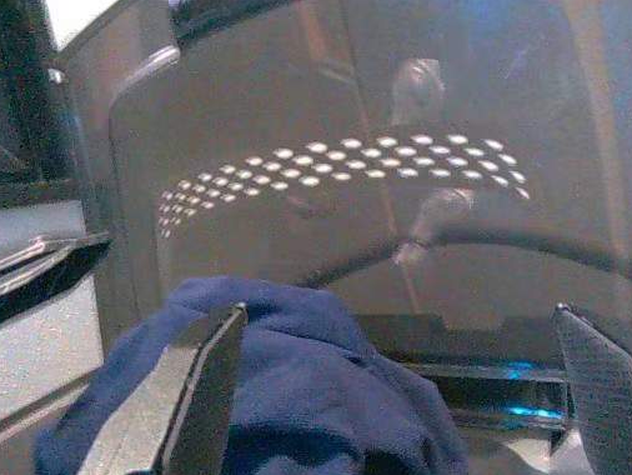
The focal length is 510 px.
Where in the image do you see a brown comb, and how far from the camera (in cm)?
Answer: Not in this picture
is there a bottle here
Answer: No
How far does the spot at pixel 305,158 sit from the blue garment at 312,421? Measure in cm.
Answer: 21.2
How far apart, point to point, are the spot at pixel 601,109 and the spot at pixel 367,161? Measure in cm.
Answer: 13.5
